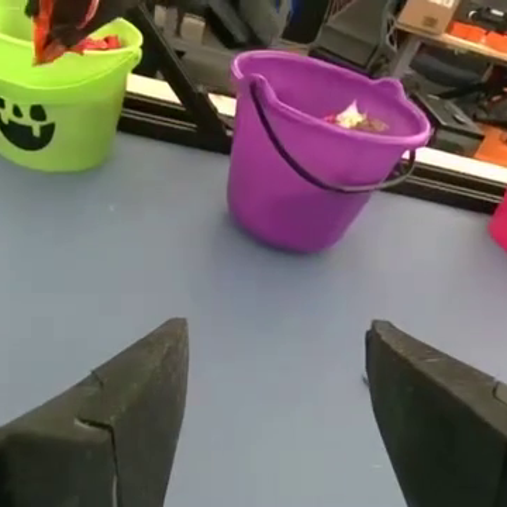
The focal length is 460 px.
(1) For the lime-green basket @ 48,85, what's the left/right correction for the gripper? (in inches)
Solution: left by 6.1 inches
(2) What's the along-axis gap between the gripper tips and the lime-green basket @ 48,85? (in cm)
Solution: 27.6 centimetres
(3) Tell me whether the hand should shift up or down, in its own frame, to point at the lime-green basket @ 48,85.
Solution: up
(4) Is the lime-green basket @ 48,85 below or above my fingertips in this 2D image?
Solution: above
